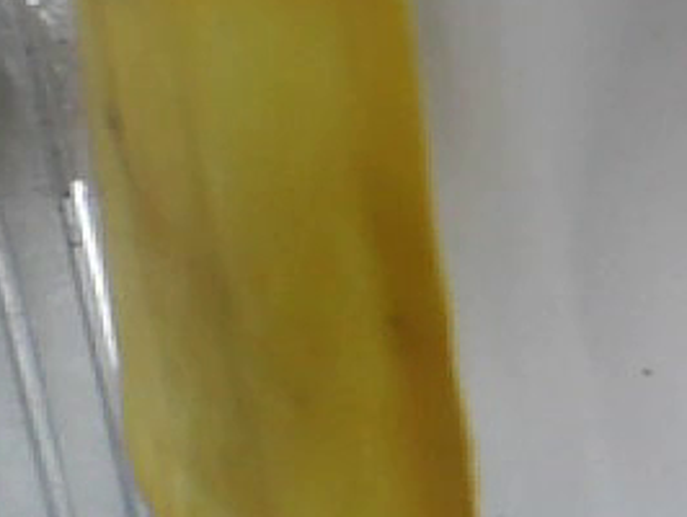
depth from camera for the spot at <285, 166> Answer: 112 millimetres
depth from camera for the spot at <176, 233> Answer: 131 millimetres
depth from camera for the spot at <99, 117> Answer: 149 millimetres
depth from camera for the spot at <572, 50> Answer: 174 millimetres
depth from camera for the spot at <667, 453> Answer: 196 millimetres
depth from camera for the spot at <272, 65> Answer: 109 millimetres
Please report the distance between the lens and the spot at <313, 432>. Answer: 123 millimetres
